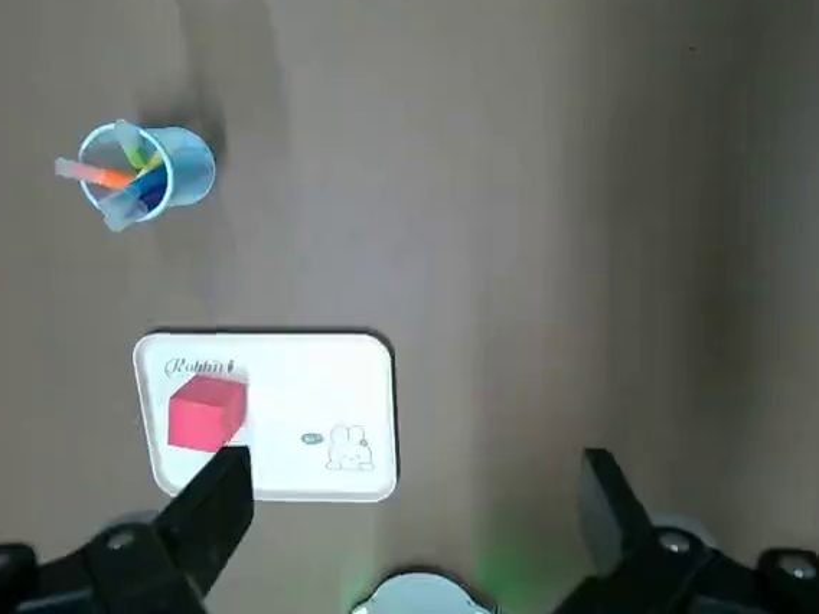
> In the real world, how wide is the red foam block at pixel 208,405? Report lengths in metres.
0.081 metres.
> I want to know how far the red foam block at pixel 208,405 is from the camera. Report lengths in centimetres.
60.7 centimetres.
